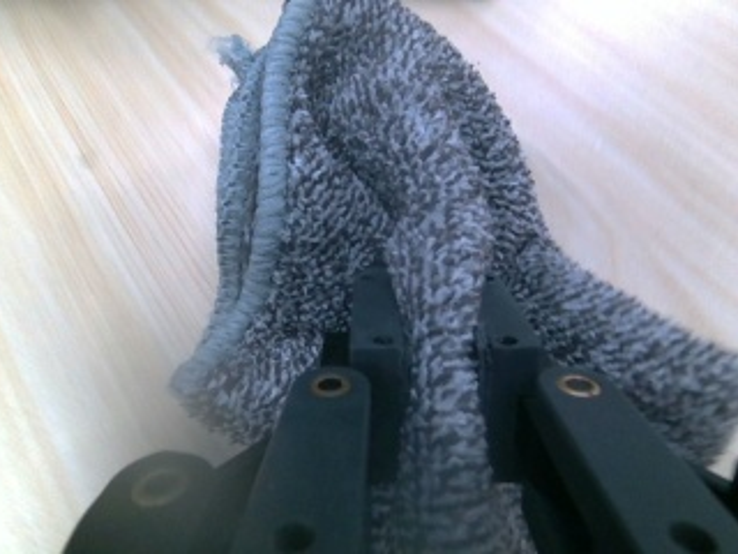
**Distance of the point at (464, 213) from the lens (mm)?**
Roughly 89 millimeters from the viewpoint.

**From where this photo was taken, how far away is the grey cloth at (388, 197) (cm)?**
Maybe 9.7 centimeters.

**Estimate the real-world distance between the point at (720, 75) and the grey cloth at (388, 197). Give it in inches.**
Estimated: 5.7 inches.

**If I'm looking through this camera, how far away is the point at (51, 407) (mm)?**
129 millimeters, roughly.

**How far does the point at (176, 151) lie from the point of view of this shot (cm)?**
Around 16.3 centimeters.

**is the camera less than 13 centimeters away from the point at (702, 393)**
Yes

